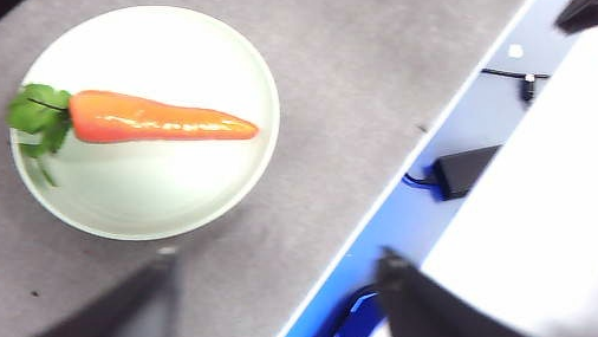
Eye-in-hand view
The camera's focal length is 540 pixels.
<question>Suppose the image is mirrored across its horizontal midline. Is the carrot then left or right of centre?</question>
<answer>left</answer>
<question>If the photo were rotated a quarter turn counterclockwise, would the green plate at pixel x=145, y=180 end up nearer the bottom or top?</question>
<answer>bottom</answer>
